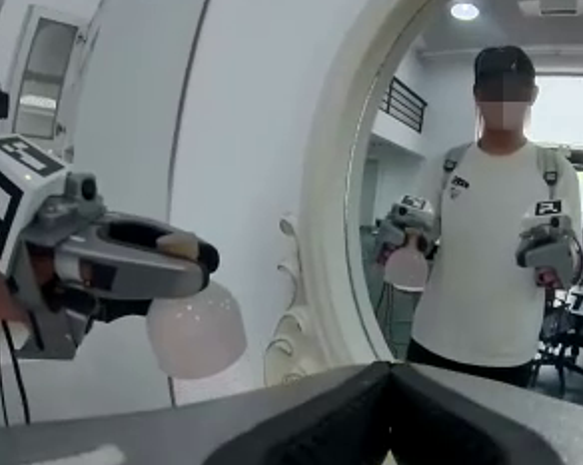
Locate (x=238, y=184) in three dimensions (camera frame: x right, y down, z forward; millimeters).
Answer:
(-95, -84, 553)

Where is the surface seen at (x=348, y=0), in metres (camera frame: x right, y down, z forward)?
(0.058, -0.317, 0.348)

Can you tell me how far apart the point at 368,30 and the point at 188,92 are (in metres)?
0.622

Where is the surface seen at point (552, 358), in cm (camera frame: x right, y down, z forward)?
(205.1, 110.7, 176.0)

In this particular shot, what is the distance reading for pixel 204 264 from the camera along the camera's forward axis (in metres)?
0.235

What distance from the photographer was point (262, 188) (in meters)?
0.491

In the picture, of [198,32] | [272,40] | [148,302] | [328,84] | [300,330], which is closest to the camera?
[148,302]

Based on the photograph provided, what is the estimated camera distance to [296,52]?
1.413 feet

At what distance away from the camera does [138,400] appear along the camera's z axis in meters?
0.851

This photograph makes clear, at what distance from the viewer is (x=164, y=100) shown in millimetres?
779

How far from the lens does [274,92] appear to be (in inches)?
18.57

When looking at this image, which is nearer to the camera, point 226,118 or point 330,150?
point 330,150

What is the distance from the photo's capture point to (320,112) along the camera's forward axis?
1.157 ft

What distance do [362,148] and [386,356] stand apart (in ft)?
0.848

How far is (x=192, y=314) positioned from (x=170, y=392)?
894 mm

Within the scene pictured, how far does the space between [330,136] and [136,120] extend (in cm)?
61.9

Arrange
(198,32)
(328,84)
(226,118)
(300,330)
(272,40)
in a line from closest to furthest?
(328,84)
(300,330)
(272,40)
(226,118)
(198,32)

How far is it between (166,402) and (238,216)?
73.1 cm

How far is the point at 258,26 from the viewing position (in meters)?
0.527

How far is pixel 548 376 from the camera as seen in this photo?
171.0 centimetres

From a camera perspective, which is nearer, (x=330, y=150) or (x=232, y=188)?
(x=330, y=150)

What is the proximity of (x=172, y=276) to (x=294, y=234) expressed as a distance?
0.671ft
